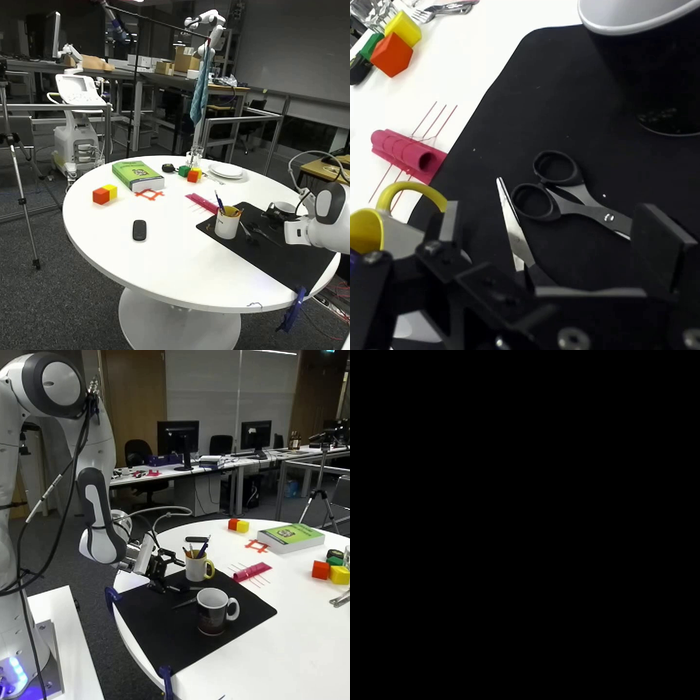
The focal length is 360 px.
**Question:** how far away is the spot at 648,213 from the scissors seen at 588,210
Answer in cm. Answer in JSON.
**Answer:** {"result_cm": 11.0}

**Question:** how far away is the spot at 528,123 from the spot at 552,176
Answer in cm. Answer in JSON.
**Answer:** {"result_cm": 7.7}

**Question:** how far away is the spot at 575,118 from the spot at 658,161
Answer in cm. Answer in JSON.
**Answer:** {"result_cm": 8.8}

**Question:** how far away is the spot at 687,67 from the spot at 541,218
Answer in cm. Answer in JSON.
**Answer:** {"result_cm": 14.0}

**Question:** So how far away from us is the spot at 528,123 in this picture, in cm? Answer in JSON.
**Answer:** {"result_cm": 34.9}

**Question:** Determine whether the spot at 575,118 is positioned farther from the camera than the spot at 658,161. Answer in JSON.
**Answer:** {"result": true}

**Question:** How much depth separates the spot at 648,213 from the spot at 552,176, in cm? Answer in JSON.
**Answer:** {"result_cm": 14.3}

